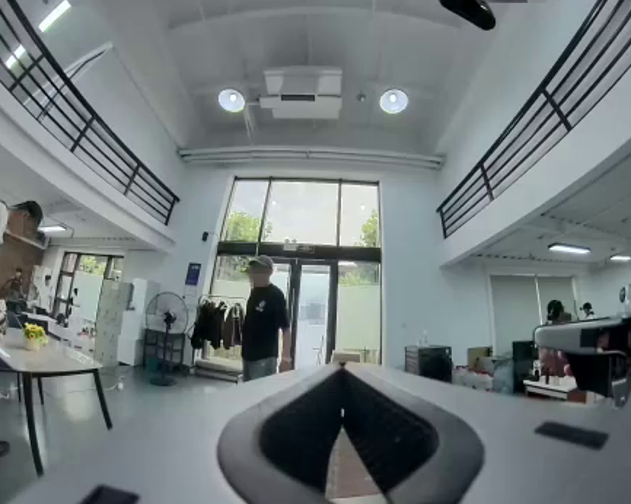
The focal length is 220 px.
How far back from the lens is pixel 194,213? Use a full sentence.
The estimated depth of pixel 194,213 from the camera is 4.72 m.
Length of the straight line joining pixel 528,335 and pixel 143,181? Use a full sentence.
Pixel 143,181 lies at a distance from pixel 528,335 of about 8.88 m.
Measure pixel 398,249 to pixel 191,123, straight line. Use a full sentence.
Measured in 3D, the distance from pixel 398,249 to pixel 191,123 is 5.80 m.
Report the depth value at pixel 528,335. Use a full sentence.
From the viewpoint of this photo, pixel 528,335 is 3.44 m away.
